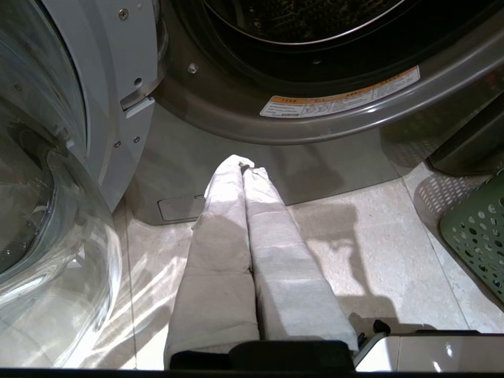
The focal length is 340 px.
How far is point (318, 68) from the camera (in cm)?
49.8
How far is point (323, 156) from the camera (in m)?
0.603
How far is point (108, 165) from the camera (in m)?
0.333
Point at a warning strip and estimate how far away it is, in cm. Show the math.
Location: (340, 99)
Edges: (260, 114), (418, 80)
Size in the image = √((418 - 260)² + (114 - 80)²) = 162 px
Real size ≈ 24.4 cm
Depth = focal length × real size / size in the image = 340 × 24.4 / 162 = 51.2 cm
